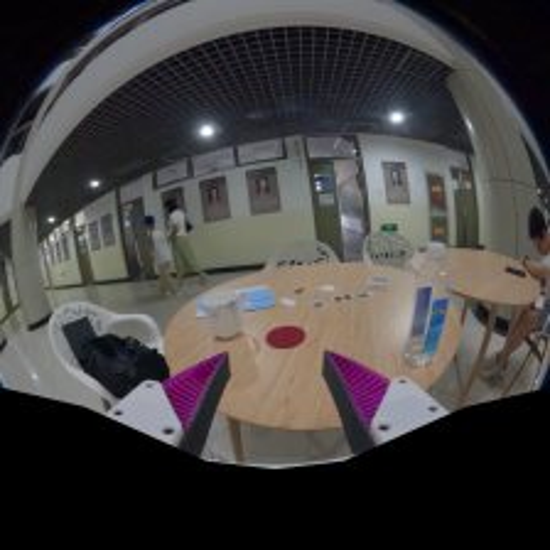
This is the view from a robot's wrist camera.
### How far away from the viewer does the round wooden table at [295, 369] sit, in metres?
0.365 metres

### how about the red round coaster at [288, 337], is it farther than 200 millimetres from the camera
yes

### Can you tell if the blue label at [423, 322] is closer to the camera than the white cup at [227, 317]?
yes

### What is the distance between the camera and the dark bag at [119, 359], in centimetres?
61.3 centimetres

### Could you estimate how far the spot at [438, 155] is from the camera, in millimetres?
3346 millimetres

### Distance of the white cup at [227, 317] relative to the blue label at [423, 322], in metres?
0.404 metres

